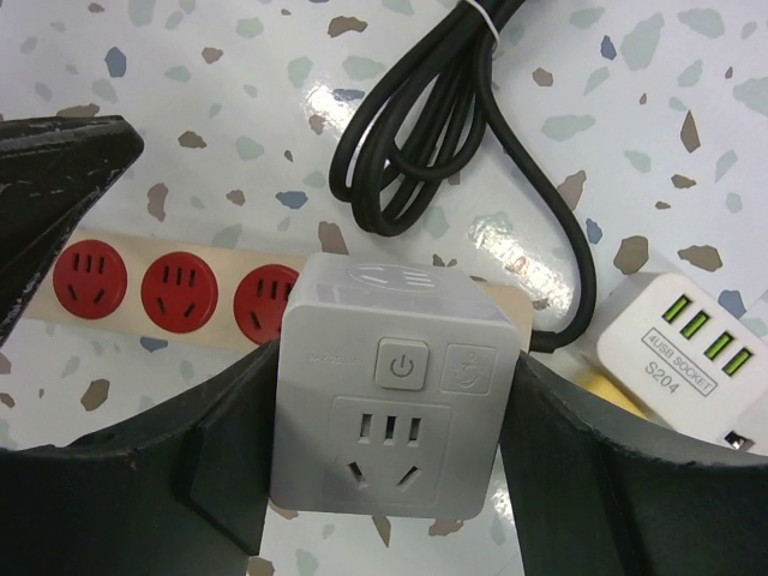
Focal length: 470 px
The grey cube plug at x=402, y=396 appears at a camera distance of 4.6 inches.
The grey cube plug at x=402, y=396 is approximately 2.2 inches in width.
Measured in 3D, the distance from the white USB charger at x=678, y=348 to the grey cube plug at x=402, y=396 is 5.2 inches.
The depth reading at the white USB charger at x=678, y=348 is 7.4 inches.
